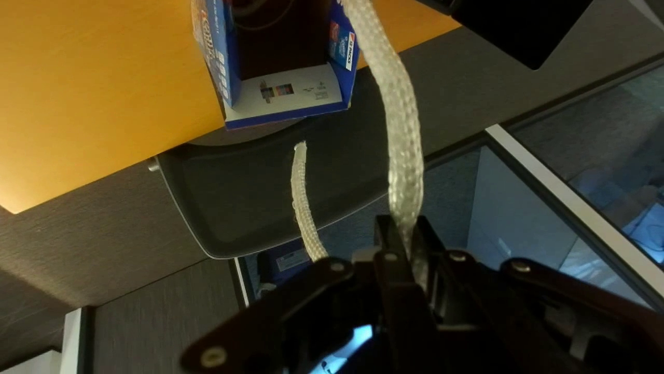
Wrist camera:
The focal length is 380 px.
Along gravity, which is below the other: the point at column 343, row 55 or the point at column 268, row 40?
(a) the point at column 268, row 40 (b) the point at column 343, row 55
a
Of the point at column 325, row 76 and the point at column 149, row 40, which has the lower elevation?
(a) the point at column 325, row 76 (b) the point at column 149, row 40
b
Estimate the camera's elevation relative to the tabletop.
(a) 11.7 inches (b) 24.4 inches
b
